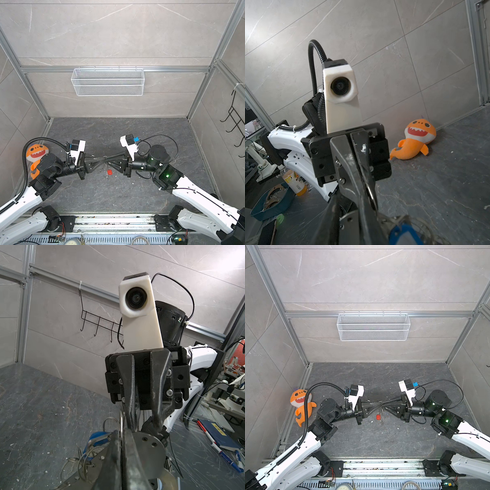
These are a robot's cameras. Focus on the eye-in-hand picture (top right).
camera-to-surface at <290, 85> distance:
604 millimeters
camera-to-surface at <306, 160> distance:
445 millimeters
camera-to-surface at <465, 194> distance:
438 millimeters
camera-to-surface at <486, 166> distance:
486 millimeters
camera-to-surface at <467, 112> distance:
780 millimeters
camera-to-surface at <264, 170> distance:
1078 millimeters
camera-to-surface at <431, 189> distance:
485 millimeters
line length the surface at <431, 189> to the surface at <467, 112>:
491 millimeters
